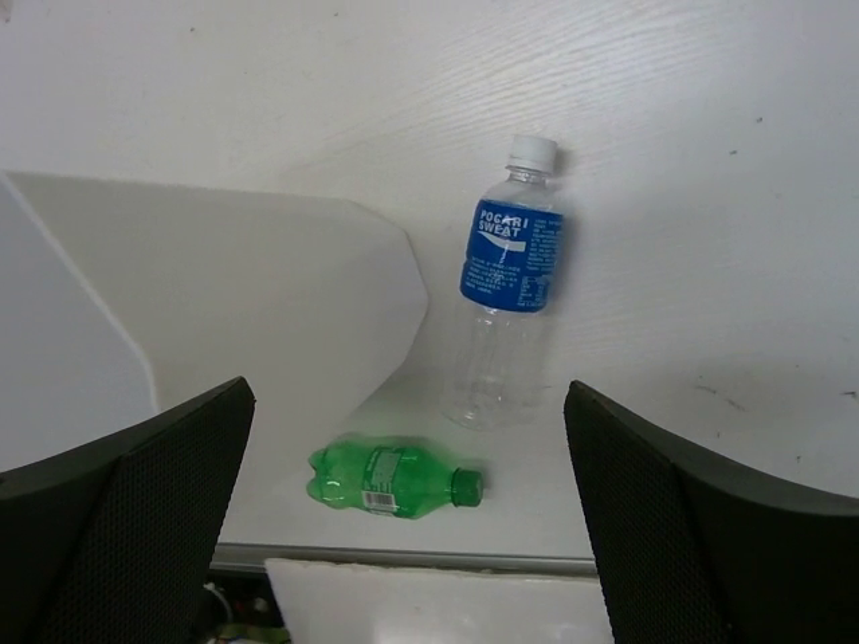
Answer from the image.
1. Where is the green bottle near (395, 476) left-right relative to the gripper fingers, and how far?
Left 23 millimeters.
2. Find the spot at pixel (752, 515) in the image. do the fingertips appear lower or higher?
Higher.
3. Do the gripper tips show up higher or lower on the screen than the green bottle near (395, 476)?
Higher.
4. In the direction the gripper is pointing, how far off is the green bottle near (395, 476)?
101 millimeters.
